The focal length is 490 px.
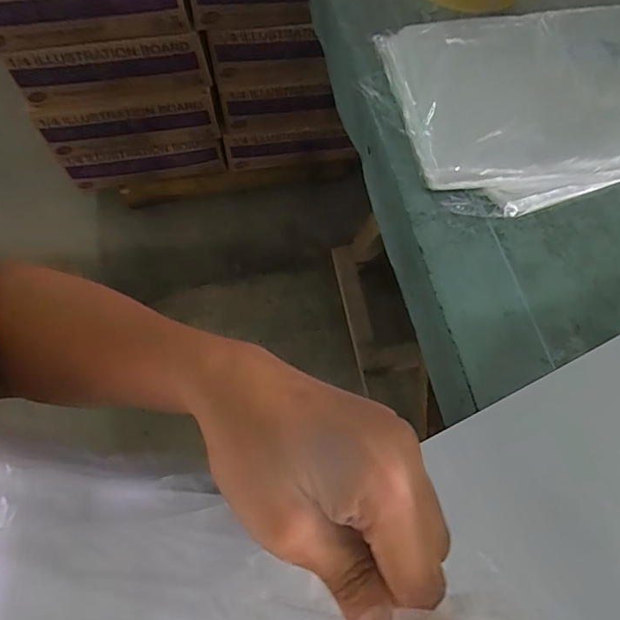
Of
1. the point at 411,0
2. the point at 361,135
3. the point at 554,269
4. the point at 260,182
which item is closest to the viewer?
the point at 554,269

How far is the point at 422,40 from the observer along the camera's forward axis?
1.682 feet

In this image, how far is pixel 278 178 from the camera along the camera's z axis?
4.994 ft

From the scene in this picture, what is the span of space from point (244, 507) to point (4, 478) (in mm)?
95

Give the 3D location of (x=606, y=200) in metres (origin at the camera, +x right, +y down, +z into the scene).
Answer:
(0.269, -0.100, 0.418)

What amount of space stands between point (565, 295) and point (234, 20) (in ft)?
3.519

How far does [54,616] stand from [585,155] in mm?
482

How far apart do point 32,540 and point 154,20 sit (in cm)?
118.4

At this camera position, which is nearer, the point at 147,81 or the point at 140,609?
the point at 140,609

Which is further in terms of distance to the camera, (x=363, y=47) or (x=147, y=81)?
(x=147, y=81)

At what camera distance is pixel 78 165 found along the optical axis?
1.367 meters

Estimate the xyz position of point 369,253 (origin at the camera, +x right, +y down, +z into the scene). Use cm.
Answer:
(13.9, -13.2, 111.2)

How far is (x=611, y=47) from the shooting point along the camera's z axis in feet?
1.661

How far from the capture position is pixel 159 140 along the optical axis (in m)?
1.317

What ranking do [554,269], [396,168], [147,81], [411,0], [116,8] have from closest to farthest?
[554,269] → [396,168] → [411,0] → [116,8] → [147,81]

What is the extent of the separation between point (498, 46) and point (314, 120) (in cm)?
90.7

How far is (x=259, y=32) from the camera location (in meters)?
1.168

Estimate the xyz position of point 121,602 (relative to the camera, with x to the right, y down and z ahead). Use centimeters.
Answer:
(-8.5, 13.3, 24.0)

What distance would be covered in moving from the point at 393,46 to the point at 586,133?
21.6cm

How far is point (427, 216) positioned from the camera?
40.7 centimetres

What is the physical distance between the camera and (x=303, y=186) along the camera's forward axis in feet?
5.149

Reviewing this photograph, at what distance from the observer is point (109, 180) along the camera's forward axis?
1432 millimetres

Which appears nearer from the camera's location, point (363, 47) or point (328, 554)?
point (328, 554)
